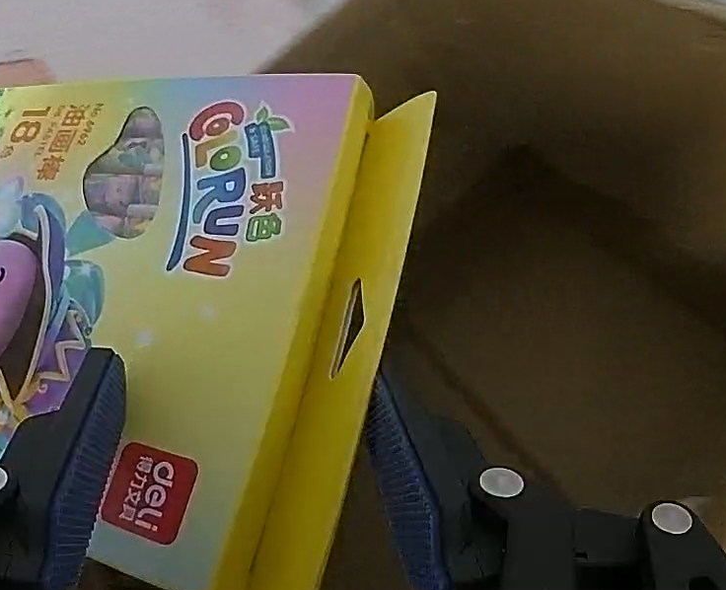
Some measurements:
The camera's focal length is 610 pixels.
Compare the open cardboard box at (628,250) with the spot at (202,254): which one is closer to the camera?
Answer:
spot at (202,254)
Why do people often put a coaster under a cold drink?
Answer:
A coaster keeps moisture from the glass from marking the table.
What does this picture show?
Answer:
A gripper with dark jaws is holding a colorful yellow and pink Deli Colorun box over a brown, open container.
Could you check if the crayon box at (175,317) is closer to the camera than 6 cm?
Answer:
nope
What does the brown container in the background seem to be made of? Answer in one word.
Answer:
Cardboard
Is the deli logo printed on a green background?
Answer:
No, the deli logo is on a red background.
